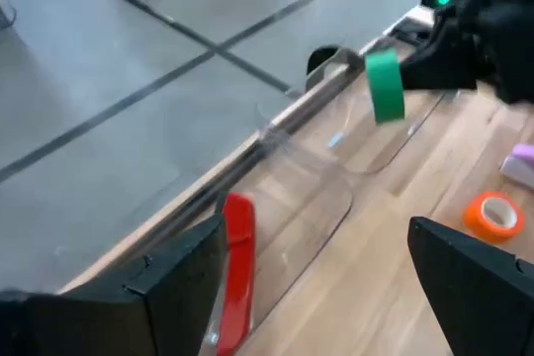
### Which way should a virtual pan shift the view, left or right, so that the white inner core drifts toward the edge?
Left.

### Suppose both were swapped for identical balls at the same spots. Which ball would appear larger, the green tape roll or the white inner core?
The green tape roll.

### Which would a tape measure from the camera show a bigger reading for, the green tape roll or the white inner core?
The white inner core.

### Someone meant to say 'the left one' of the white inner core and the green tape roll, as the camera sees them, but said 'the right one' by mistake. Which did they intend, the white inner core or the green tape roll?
The green tape roll.

